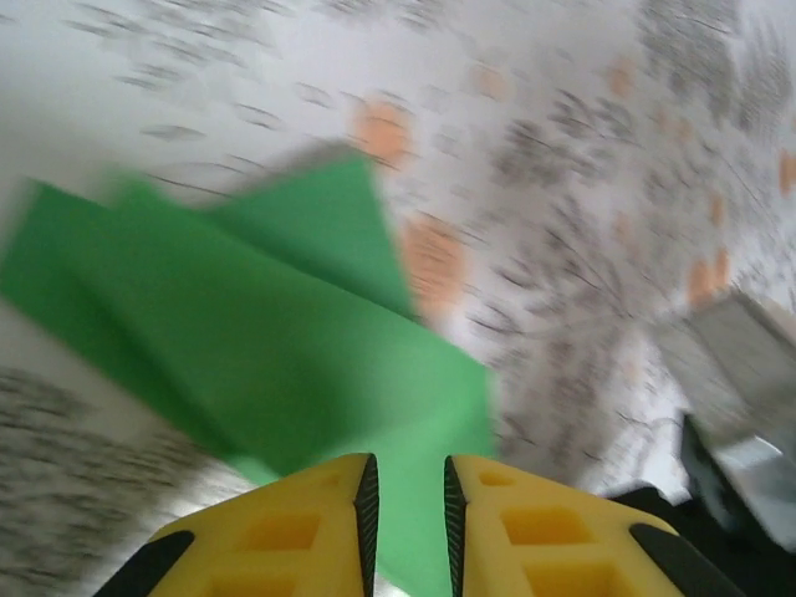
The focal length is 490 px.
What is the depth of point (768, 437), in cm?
8.4
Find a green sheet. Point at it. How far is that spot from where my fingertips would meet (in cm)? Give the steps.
Where the fingertips would meet: at (411, 476), depth ≈ 9.4 cm
Green sheet: at (282, 370), depth ≈ 10.6 cm
Forward = object depth − fingertip depth = 10.6 − 9.4 = 1.2 cm
Right of the fingertips ≈ -2.8 cm
Down from the fingertips ≈ -1.9 cm
Straight-line distance = √(forward² + right² + down²) = √(1.2² + (-2.8)² + (-1.9)²) = 3.6 cm
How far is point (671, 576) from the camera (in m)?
0.054
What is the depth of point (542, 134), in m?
0.173
